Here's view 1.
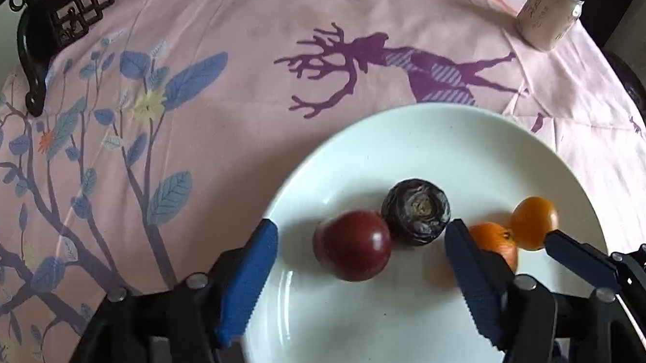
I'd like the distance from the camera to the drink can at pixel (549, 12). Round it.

27 centimeters

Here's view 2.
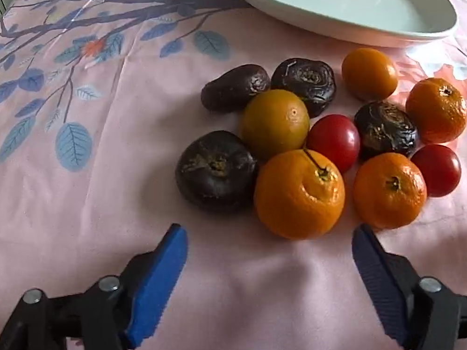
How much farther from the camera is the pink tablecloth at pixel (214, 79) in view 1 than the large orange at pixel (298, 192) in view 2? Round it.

10 centimeters

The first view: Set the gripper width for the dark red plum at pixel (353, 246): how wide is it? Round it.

4 centimeters

